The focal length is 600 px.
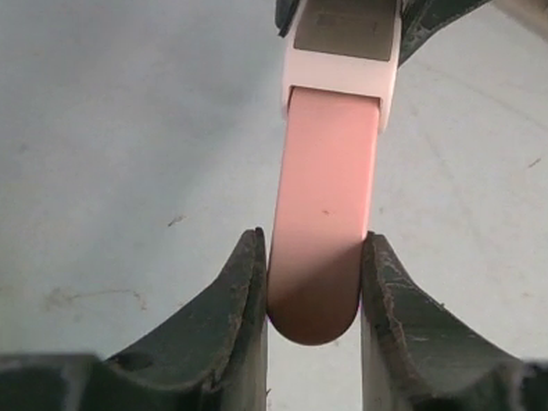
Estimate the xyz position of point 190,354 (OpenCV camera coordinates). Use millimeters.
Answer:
(-10, 19, 78)

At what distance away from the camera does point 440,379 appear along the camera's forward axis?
64mm

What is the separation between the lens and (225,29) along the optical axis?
28.7cm

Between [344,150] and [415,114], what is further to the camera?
[415,114]

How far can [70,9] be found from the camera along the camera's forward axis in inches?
11.50

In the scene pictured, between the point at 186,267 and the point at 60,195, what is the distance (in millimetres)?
64

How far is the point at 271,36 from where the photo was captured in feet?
0.938

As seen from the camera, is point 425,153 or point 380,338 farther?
point 425,153

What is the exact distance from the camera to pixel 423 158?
0.266 metres

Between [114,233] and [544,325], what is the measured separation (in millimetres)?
185

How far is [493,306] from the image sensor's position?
0.808 feet

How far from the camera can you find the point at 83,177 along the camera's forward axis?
0.266m

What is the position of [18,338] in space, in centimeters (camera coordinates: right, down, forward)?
(-10.0, 5.2, 24.7)

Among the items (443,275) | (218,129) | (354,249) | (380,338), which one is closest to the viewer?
(380,338)

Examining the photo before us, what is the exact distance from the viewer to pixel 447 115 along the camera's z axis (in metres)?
0.273

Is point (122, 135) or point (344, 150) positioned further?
point (122, 135)

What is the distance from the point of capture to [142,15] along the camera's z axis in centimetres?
29.0

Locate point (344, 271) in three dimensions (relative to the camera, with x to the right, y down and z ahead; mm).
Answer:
(16, 15, 135)

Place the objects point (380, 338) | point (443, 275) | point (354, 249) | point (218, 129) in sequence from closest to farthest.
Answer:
point (380, 338)
point (354, 249)
point (443, 275)
point (218, 129)

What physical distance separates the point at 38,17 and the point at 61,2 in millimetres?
13

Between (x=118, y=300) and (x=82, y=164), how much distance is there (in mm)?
63

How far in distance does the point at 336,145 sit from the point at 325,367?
4.99 inches

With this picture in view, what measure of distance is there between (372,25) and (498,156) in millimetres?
142
